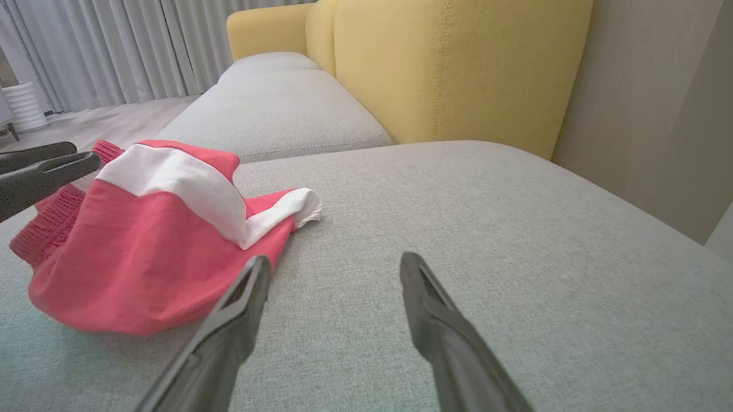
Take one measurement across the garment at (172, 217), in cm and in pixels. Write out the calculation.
Physical span ≈ 15.4 cm
Edges: (67, 324), (235, 155)
Span in the image = sqrt((235 - 67)^2 + (324 - 155)^2) = 238 px
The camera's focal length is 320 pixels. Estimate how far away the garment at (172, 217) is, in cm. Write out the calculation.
Depth = focal length * physical span / span in the image = 320 * 15.4 / 238 = 20.7 cm
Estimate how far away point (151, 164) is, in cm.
21.5
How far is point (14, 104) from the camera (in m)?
2.493
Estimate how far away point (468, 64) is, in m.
0.562
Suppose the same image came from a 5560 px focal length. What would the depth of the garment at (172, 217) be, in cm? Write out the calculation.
Depth = focal length * physical span / span in the image = 5560 * 15.4 / 238 = 359.8 cm
